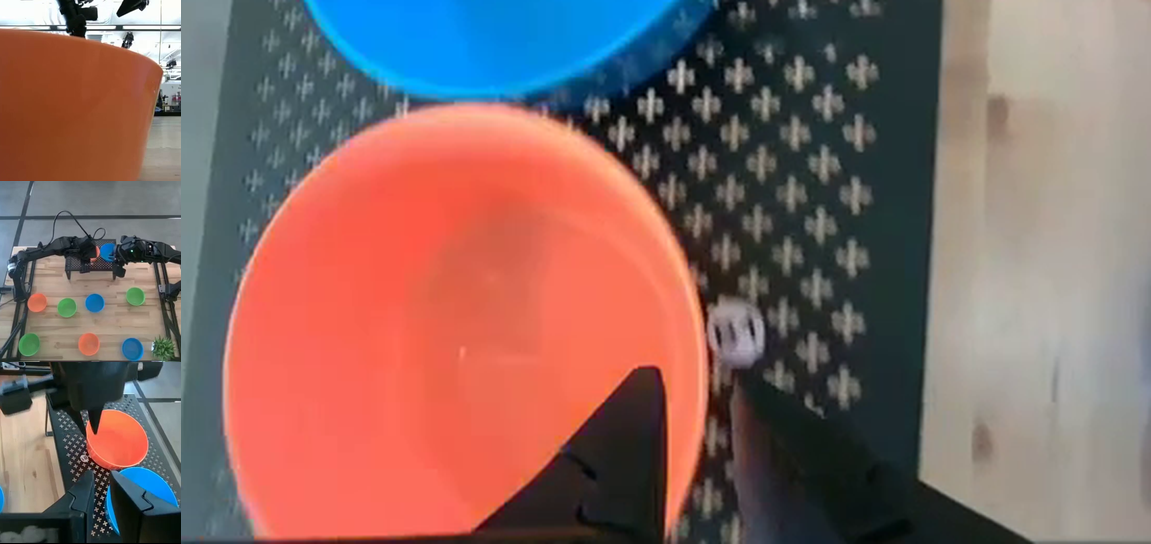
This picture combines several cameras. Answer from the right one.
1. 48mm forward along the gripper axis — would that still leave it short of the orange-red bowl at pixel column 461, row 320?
Yes
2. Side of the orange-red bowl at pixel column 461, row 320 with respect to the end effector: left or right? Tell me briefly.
Easy: left.
